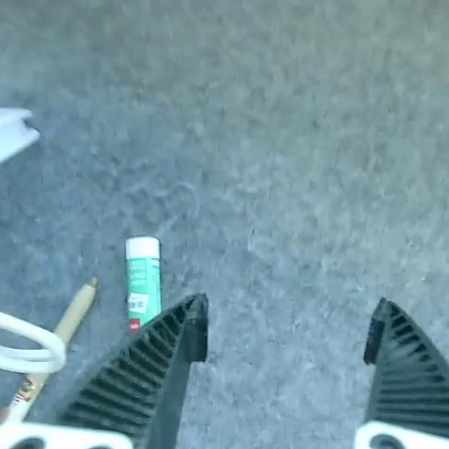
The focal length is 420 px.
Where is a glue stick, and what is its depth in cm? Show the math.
Position in the image: (143, 282)
Edge pixels: (127, 282), (160, 282)
Apparent span = 160 - 127 = 33 px
Actual span: about 1.9 cm
Distance = focal length * actual span / apparent span = 420 * 1.9 / 33 = 24.2 cm
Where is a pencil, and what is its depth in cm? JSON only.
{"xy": [76, 311], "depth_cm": 25.3}
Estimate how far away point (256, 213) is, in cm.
27.2
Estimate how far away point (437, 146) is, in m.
0.279
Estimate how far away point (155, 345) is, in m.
0.106
